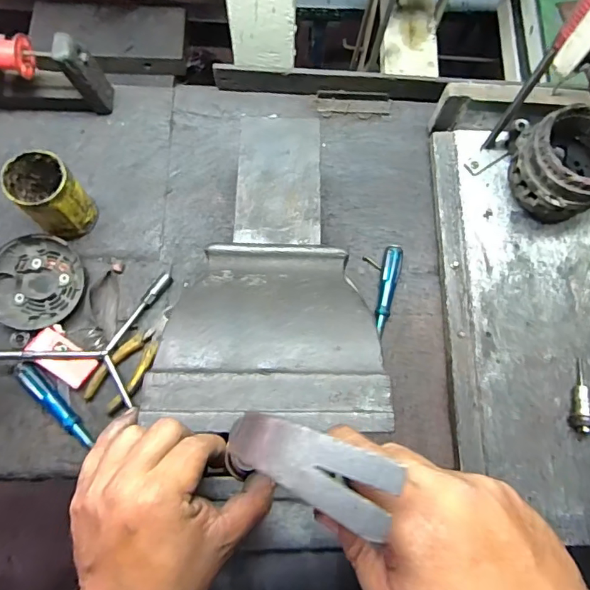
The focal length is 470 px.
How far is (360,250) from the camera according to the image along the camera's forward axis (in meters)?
0.703

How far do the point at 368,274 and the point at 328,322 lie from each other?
0.307 meters

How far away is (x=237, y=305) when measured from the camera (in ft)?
1.396

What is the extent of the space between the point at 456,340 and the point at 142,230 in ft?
1.572

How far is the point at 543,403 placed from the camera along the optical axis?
0.617 m

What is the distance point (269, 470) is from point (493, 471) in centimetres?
48.4

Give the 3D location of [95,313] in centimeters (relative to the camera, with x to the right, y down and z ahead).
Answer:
(-27.0, 2.2, 66.6)

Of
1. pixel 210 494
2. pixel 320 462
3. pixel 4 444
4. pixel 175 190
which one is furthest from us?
pixel 175 190

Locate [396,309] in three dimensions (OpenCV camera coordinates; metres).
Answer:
(0.150, 0.018, 0.682)

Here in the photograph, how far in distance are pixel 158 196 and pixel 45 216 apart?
6.17 inches

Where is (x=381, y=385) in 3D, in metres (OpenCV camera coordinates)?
(0.072, 0.071, 0.380)

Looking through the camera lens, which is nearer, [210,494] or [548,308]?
[210,494]

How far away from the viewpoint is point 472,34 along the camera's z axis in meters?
1.536

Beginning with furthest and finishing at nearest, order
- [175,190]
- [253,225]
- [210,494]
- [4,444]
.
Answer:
[175,190], [4,444], [253,225], [210,494]

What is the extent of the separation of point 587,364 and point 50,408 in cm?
71.1

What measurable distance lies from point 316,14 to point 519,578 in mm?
1466

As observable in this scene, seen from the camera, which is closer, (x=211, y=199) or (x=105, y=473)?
(x=105, y=473)

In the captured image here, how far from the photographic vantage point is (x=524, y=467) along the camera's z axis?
60.0cm

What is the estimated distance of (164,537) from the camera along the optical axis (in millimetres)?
294

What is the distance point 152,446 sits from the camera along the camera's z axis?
1.066ft

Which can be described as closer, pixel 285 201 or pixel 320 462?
pixel 320 462

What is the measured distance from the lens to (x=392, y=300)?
68.1 cm

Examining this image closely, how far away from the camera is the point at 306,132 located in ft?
1.901
